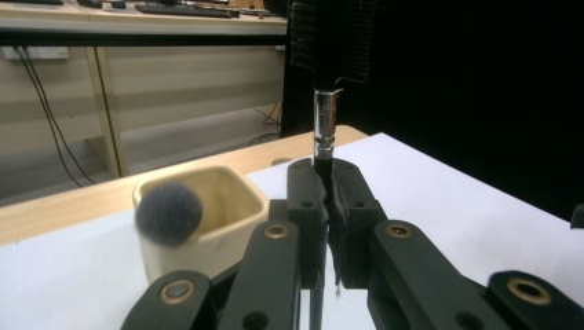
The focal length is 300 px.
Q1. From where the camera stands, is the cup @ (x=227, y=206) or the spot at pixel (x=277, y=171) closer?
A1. The cup @ (x=227, y=206)

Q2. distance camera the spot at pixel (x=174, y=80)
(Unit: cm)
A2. About 141.2 cm

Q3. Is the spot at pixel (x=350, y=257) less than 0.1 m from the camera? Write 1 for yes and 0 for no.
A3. 1

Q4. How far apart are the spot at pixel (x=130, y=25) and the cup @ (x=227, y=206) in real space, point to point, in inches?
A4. About 37.5 in

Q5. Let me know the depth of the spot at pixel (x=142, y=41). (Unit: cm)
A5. About 89.0 cm

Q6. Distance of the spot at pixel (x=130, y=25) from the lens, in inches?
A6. About 37.4 in

